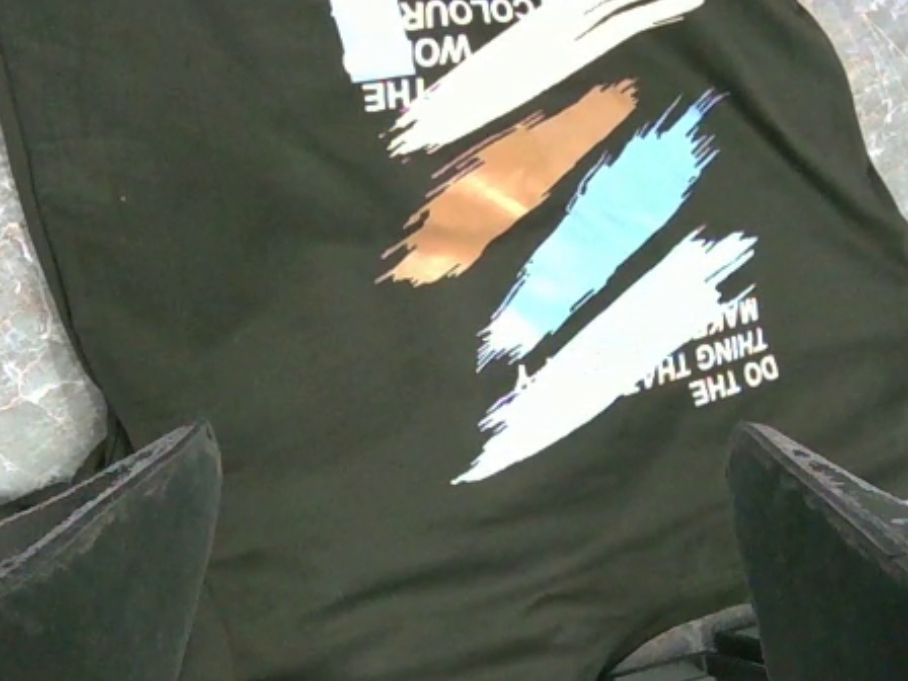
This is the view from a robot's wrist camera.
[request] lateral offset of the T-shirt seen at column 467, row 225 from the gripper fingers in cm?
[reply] 0.4 centimeters left
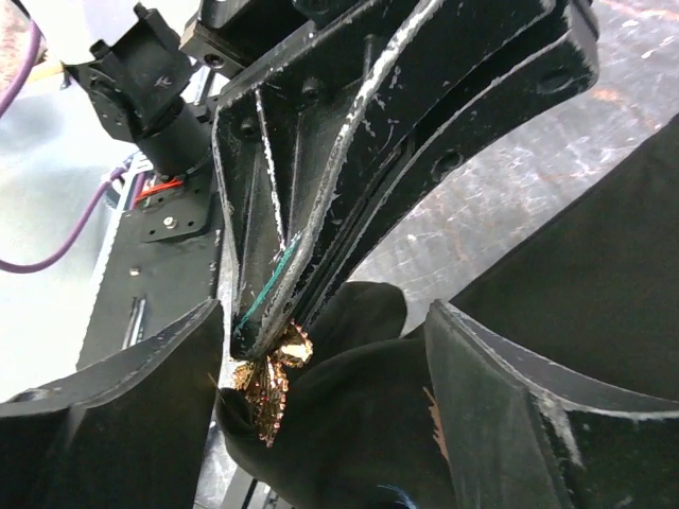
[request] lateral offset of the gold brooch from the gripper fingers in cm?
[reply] 1.8 centimeters left
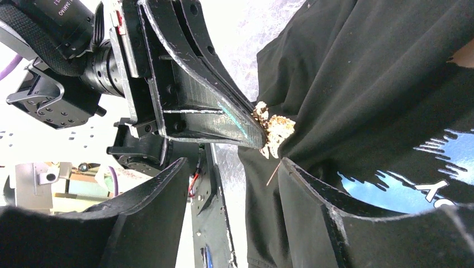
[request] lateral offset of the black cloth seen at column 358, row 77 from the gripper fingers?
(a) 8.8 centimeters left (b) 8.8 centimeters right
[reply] (b)
